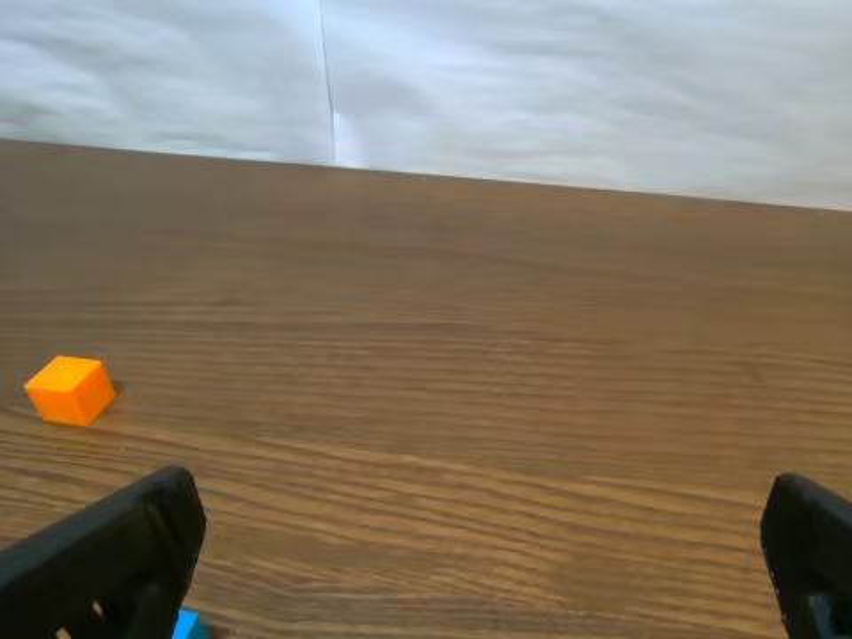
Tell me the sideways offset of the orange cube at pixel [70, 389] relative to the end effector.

To be in line with the orange cube at pixel [70, 389], the fingertips should slide 22.1 cm to the left.

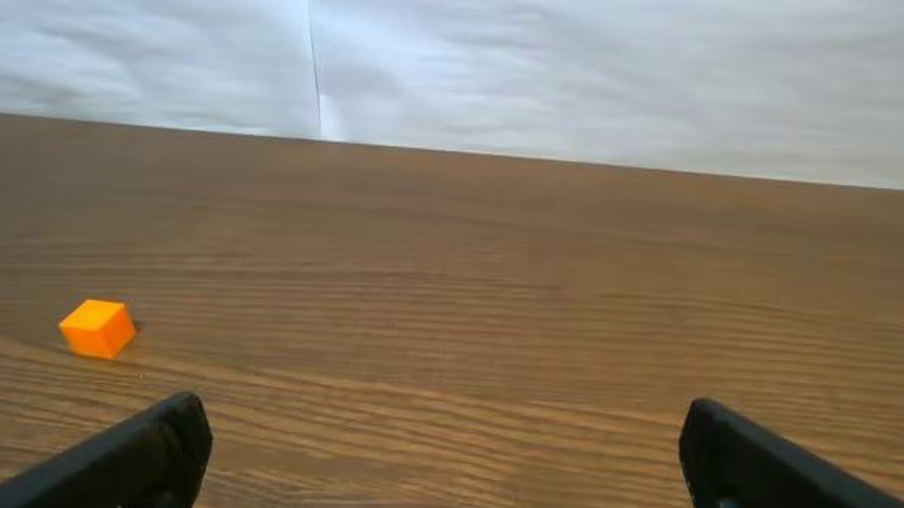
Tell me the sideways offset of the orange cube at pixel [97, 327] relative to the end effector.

To be in line with the orange cube at pixel [97, 327], the fingertips should slide 22.1 cm to the left.

